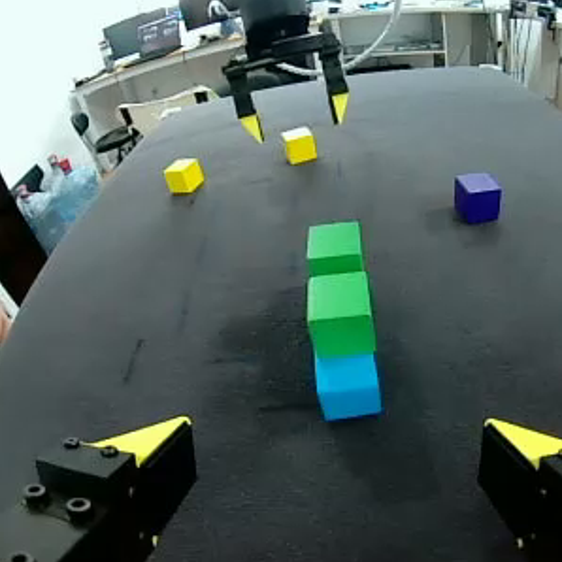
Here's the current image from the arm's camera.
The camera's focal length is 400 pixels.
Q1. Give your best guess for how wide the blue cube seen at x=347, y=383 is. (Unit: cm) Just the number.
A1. 3.0

